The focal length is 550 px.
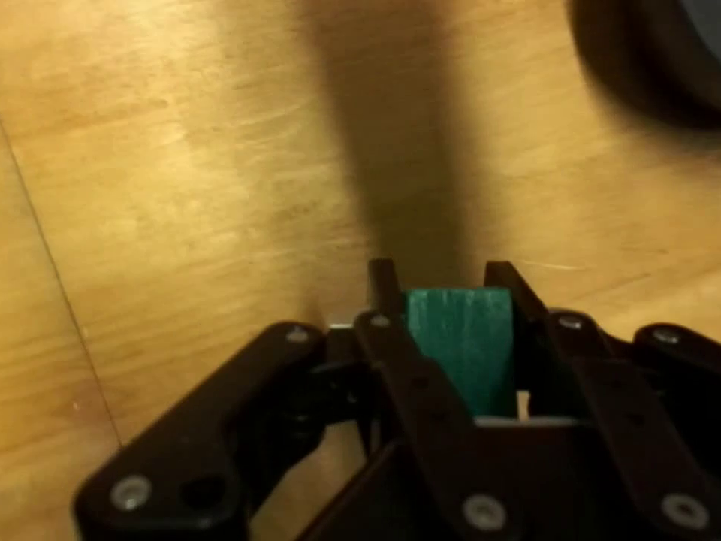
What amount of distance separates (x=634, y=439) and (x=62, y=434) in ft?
0.899

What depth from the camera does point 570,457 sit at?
0.296 ft

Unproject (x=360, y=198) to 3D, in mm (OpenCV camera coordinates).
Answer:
(0, -38, 292)

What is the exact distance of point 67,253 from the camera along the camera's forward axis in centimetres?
27.2

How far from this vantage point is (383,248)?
0.293 metres

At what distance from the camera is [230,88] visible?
0.283m

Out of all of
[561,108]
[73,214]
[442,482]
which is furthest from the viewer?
[561,108]

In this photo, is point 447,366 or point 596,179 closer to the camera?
point 447,366

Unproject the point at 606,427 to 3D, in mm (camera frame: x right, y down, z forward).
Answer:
(39, 25, 88)

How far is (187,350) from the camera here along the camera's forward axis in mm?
280

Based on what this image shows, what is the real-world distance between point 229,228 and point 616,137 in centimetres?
21.9

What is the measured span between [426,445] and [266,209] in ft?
0.720

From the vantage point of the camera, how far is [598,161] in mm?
309

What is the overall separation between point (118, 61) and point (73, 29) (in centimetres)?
2.6

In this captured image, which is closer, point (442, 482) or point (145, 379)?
point (442, 482)

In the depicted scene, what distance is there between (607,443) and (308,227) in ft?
0.720

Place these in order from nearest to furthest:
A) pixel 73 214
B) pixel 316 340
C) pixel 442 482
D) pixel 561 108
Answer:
pixel 442 482, pixel 316 340, pixel 73 214, pixel 561 108

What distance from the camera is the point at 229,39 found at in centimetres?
28.4

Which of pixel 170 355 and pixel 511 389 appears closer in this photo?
pixel 511 389

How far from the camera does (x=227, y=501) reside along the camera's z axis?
83 mm

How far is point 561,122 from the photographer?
0.307 metres

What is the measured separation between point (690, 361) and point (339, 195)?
20.1cm

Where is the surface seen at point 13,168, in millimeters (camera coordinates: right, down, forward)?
(-172, -50, 269)
